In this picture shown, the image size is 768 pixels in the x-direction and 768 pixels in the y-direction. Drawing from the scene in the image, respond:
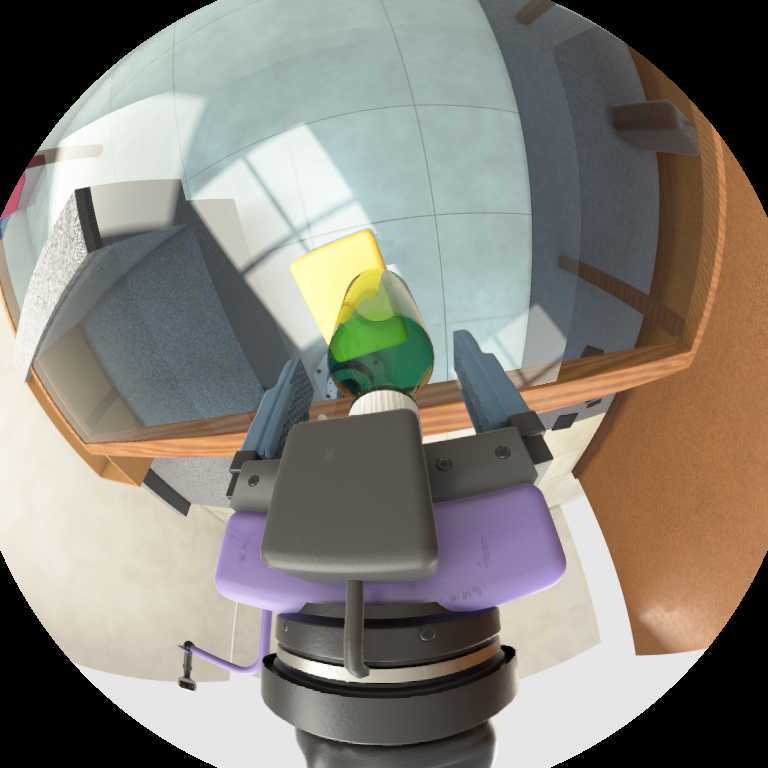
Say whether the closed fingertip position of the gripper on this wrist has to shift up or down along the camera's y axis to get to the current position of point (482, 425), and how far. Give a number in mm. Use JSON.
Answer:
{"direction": "down", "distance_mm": 33}

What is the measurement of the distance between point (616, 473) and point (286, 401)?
8.832 ft

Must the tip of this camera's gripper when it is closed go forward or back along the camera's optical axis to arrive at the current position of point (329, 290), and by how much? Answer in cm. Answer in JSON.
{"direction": "forward", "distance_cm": 7.9}

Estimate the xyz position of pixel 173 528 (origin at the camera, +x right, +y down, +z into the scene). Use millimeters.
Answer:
(-2482, 1704, 1880)

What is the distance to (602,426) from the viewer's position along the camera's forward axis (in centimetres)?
169.6

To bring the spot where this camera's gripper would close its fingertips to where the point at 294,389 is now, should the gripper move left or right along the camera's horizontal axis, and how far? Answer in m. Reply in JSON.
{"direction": "left", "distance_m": 0.045}

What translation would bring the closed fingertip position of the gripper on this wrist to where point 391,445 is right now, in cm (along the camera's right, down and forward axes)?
(0.5, 2.6, -10.9)

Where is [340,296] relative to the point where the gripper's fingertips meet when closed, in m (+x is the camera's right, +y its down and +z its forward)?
(-0.040, -0.074, 0.084)

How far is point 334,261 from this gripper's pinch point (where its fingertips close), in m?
0.128

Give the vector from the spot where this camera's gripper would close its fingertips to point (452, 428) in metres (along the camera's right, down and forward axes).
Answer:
(0.127, 0.094, 0.281)

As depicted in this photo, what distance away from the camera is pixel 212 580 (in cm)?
209.1

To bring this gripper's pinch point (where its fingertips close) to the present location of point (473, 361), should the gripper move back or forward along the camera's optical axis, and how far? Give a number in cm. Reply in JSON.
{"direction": "back", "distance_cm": 4.0}

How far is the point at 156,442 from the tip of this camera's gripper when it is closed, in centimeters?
69.1

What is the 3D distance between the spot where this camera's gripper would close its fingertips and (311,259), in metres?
0.138

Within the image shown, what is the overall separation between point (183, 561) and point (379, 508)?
3.666 m

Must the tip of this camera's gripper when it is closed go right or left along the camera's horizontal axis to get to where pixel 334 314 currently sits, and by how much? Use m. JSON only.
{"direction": "left", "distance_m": 0.048}

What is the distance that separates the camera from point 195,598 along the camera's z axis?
5.459ft

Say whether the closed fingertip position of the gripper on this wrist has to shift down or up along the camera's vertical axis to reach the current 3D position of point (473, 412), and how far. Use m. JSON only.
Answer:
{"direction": "down", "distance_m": 0.028}

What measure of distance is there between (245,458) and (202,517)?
12.333 ft

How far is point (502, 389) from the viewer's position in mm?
98
